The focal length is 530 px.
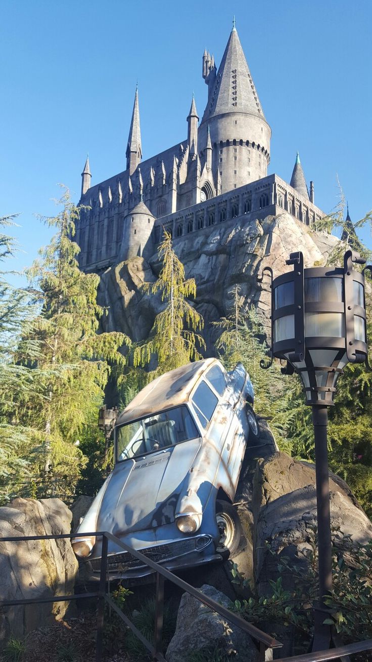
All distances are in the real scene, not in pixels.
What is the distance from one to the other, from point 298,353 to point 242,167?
64.4m

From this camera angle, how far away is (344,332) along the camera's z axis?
3973 mm

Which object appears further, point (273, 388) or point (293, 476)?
point (273, 388)

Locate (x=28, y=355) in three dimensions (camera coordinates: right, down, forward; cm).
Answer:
(-404, 62, 1352)

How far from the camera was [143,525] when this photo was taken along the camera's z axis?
22.0ft

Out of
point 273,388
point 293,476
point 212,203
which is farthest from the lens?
point 212,203

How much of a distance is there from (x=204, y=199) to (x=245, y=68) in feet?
68.3

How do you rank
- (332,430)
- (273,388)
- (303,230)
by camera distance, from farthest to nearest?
1. (303,230)
2. (273,388)
3. (332,430)

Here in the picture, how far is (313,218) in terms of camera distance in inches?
2046

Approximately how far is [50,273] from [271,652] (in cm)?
1577

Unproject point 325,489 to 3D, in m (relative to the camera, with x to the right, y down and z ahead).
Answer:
(0.99, 1.13, 3.75)

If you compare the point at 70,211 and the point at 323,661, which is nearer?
the point at 323,661

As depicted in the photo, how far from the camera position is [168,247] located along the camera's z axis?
54.6ft

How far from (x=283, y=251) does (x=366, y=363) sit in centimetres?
3479

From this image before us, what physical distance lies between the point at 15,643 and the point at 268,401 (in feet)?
33.5

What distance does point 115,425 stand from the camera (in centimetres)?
888

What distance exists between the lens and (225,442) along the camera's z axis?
26.7ft

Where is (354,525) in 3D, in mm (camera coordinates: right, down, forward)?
(1728, 1987, 5395)

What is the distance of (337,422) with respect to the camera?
463 inches

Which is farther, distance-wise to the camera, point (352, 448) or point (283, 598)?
point (352, 448)

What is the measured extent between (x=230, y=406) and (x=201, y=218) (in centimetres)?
4295

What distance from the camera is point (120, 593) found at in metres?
6.02

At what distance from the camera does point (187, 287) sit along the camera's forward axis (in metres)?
16.5
